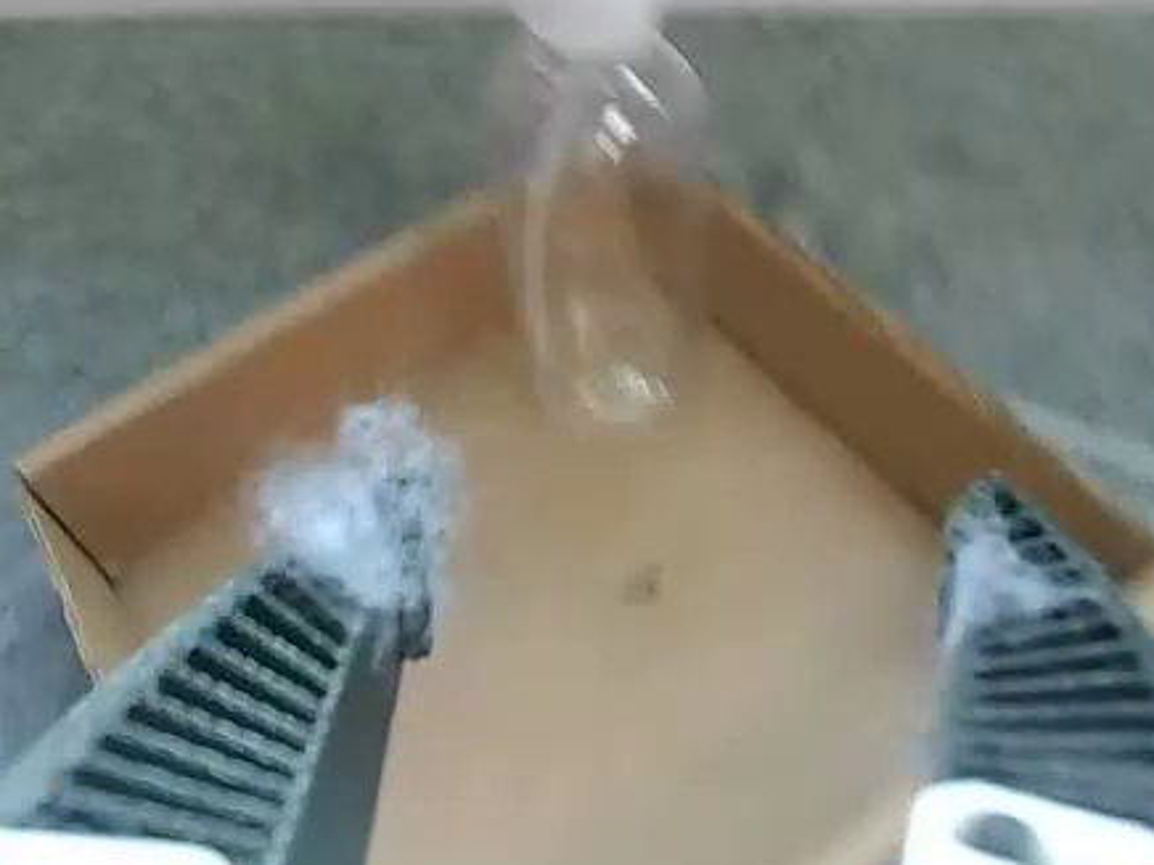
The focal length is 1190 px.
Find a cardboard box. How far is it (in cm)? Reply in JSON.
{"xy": [657, 731], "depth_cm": 22.9}
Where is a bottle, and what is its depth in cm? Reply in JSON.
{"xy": [594, 104], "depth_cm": 21.5}
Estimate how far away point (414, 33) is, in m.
0.378
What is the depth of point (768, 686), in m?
0.230
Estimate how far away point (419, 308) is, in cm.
27.7
